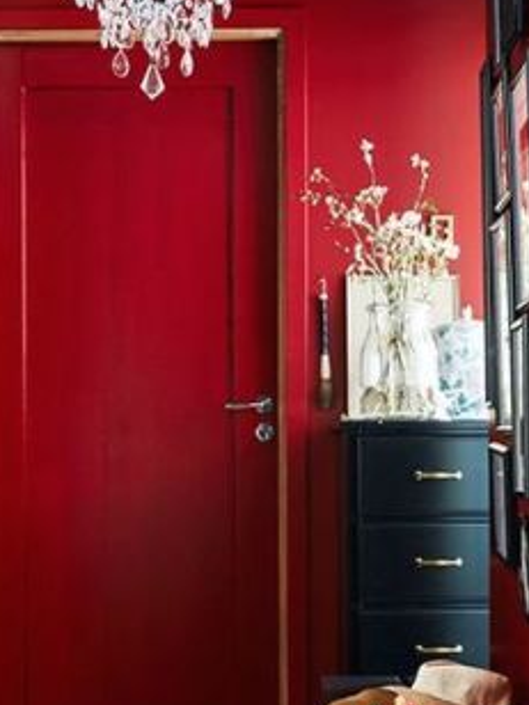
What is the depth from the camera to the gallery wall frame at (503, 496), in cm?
465.6
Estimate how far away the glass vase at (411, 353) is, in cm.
581.6
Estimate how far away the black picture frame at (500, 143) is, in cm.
467.2
